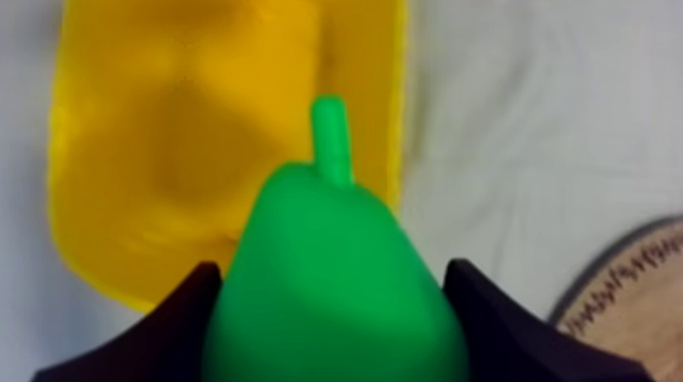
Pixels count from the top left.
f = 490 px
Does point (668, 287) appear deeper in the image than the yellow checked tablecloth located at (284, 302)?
I don't see any yellow checked tablecloth in this image.

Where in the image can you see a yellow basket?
(90, 198)

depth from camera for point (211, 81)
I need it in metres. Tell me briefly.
Maybe 0.339m.

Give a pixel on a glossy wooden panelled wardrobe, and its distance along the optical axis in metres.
This image doesn't seem to have a glossy wooden panelled wardrobe in it.

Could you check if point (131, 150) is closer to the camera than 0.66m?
Yes.

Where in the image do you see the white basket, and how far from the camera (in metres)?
This image doesn't seem to have a white basket in it.

